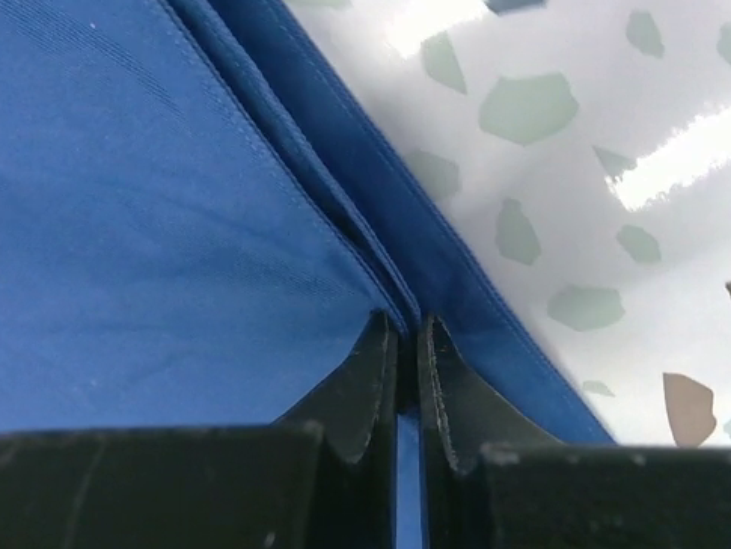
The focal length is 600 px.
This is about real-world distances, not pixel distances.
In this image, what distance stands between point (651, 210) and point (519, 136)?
33 millimetres

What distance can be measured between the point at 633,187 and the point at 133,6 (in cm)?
11.3

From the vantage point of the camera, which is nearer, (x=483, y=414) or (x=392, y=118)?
(x=483, y=414)

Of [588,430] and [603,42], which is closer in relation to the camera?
[603,42]

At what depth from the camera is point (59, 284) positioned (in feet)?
0.538

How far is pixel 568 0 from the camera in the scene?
0.358ft

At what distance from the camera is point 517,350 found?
0.144 meters

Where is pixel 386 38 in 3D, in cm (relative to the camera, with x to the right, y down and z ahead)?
(0.4, -4.9, 12.1)

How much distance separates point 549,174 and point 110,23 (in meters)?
0.100

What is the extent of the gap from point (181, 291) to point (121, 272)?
17mm

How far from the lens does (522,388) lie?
148mm

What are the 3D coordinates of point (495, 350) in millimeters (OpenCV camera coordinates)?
(32, 19, 146)

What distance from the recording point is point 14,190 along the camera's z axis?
15.3 cm

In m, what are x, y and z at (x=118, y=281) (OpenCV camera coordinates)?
(-0.064, 0.002, 0.159)

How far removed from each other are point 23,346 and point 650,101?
0.176m

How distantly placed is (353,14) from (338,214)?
4.3 centimetres

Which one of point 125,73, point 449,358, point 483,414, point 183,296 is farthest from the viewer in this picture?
point 183,296

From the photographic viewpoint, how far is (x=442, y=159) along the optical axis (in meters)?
0.130

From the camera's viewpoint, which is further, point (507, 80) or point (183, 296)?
point (183, 296)

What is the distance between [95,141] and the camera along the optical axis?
0.142 m

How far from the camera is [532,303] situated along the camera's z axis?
141 millimetres

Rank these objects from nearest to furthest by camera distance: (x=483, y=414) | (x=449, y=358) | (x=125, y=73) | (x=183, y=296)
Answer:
(x=483, y=414)
(x=449, y=358)
(x=125, y=73)
(x=183, y=296)

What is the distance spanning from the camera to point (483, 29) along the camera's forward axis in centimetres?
11.5
